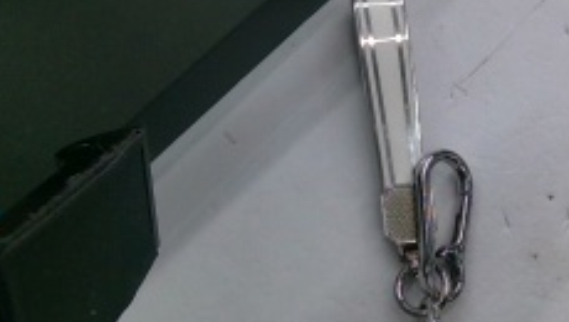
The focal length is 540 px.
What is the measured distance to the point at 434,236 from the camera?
0.167 m

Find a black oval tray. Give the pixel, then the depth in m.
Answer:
(194, 11), 0.205 m

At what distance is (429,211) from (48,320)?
12.1 cm

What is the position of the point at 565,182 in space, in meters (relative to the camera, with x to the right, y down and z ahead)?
(0.093, 0.007, 0.168)

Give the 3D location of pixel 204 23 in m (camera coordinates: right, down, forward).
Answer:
(-0.030, -0.052, 0.203)

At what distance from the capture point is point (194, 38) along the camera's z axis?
202 mm

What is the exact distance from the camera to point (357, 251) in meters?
0.173

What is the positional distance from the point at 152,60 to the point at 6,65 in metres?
0.055

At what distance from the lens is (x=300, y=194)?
18.1 cm

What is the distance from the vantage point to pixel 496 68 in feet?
0.599

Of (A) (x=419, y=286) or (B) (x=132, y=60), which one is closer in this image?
(A) (x=419, y=286)

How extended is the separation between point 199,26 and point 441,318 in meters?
0.133

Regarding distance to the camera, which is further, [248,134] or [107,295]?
[248,134]

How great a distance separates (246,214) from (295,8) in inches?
2.86

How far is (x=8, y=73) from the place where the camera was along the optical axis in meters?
0.209

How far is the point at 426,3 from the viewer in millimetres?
193

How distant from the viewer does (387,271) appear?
0.559 feet

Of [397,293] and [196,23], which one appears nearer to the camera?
[397,293]
